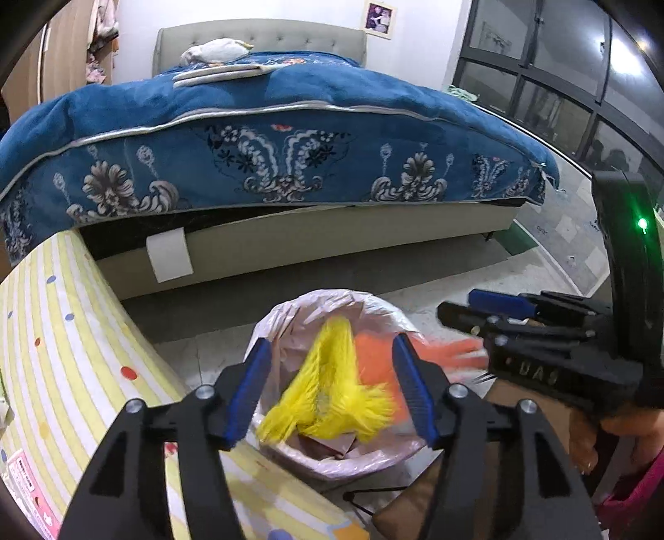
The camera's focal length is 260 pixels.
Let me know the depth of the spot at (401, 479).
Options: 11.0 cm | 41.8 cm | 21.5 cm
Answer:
41.8 cm
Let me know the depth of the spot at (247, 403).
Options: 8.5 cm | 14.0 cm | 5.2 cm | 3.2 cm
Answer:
8.5 cm
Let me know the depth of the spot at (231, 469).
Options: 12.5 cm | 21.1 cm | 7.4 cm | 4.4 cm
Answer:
12.5 cm
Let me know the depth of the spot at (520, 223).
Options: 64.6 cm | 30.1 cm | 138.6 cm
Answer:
138.6 cm
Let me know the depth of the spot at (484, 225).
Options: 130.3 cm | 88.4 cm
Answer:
88.4 cm
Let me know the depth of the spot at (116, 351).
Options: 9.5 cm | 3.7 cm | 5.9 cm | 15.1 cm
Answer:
15.1 cm
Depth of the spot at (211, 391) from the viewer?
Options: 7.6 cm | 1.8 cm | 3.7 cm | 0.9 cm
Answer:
7.6 cm
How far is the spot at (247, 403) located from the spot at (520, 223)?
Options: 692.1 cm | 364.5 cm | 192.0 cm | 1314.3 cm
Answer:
192.0 cm
